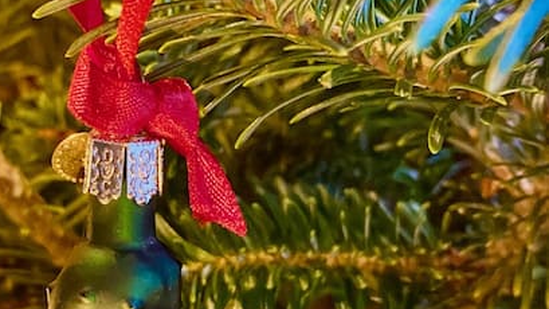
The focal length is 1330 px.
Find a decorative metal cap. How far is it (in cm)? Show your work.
Position in the image: (112, 165)
Opposite edges: (53, 156), (163, 175)
Size in the image = sqrt((163 - 53)^2 + (175 - 156)^2) = 112 px
Physical size: about 2.0 cm
Distance from the camera = focal length * physical size / size in the image = 1330 * 2.0 / 112 = 23.8 cm
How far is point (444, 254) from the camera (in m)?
0.32
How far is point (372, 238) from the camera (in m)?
0.32
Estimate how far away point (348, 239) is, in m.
0.32
